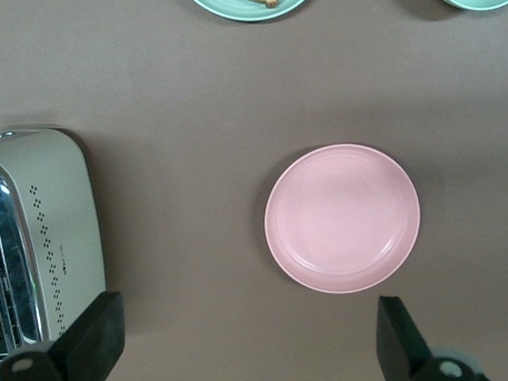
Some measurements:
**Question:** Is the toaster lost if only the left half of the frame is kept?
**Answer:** no

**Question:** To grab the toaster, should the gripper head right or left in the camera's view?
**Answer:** left

